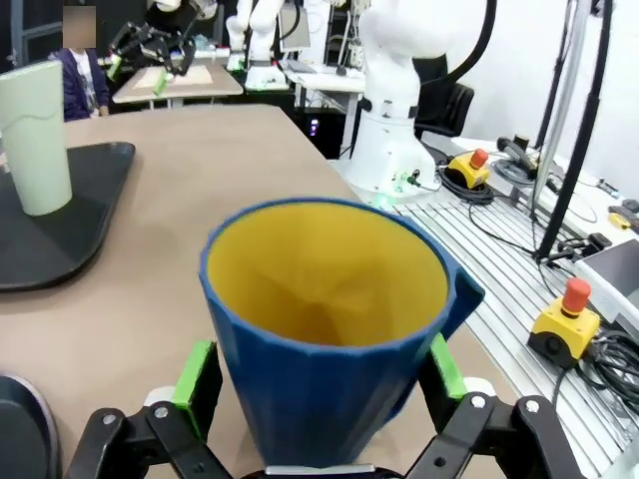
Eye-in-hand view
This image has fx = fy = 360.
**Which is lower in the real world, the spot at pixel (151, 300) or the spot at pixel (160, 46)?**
The spot at pixel (151, 300)

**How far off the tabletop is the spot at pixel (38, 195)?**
2.2 cm

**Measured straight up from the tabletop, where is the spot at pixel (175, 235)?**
0.0 cm

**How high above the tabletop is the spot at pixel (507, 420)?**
9.7 cm

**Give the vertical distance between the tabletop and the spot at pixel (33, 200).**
1.7 cm

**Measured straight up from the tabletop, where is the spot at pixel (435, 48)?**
18.7 cm

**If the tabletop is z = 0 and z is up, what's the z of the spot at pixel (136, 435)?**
8.3 cm

